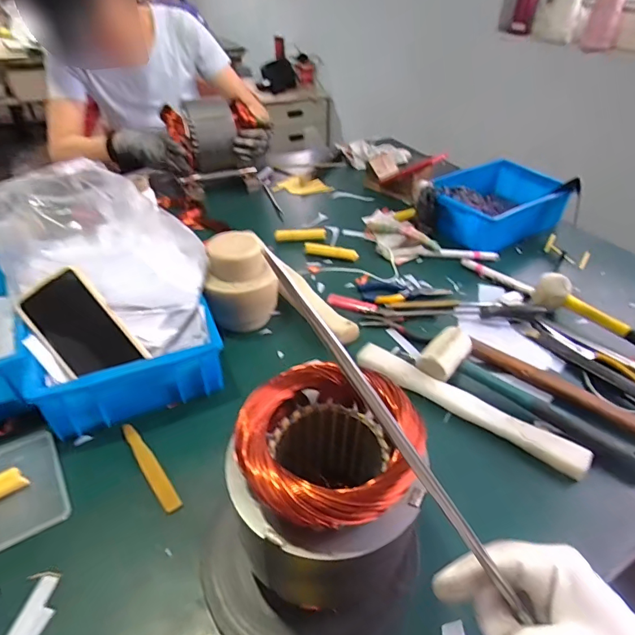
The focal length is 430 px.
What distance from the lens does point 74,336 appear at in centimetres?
53.2

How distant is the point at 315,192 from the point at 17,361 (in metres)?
0.76

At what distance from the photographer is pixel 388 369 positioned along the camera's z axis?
1.876 feet

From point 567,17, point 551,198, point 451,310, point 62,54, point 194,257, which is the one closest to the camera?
point 194,257

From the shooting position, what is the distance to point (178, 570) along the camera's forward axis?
0.39m

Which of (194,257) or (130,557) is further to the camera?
(194,257)

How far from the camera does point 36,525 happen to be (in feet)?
1.42

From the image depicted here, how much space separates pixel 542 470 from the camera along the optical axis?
1.590 ft

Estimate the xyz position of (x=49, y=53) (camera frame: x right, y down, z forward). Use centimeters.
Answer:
(-60.6, -60.2, 105.4)

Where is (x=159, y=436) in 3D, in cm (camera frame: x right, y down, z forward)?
(-18.0, 13.7, 50.8)

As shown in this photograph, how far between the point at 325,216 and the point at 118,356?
0.57m

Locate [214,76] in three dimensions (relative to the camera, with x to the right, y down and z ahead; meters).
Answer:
(-0.272, -0.651, 1.213)

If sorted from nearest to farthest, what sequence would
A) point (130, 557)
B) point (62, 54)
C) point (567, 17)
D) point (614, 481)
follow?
point (130, 557) → point (614, 481) → point (62, 54) → point (567, 17)

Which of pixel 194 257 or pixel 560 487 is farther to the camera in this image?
pixel 194 257

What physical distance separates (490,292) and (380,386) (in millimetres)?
491

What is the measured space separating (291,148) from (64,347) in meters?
2.48

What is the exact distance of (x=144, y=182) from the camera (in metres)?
0.68

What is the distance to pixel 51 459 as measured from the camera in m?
0.49

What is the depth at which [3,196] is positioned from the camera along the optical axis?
52.2cm

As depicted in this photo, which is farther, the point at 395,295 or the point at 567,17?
the point at 567,17

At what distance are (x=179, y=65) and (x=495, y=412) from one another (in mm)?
1140

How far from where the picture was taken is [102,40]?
1.10 meters

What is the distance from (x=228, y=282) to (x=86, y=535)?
326 mm
